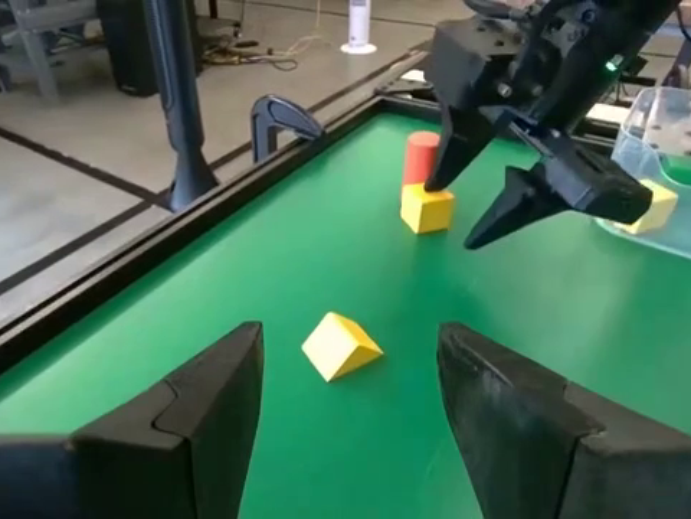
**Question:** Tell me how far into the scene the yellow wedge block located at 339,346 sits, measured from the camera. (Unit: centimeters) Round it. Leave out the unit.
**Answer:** 27

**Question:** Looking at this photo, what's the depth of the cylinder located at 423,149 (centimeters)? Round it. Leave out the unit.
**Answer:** 38

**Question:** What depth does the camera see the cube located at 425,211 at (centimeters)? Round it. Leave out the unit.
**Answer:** 37

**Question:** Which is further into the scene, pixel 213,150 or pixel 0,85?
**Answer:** pixel 0,85

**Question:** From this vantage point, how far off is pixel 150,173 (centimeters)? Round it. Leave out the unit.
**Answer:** 221

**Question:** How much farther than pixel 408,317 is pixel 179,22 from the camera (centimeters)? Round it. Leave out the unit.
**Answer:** 124

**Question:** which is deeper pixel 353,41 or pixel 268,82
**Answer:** pixel 353,41

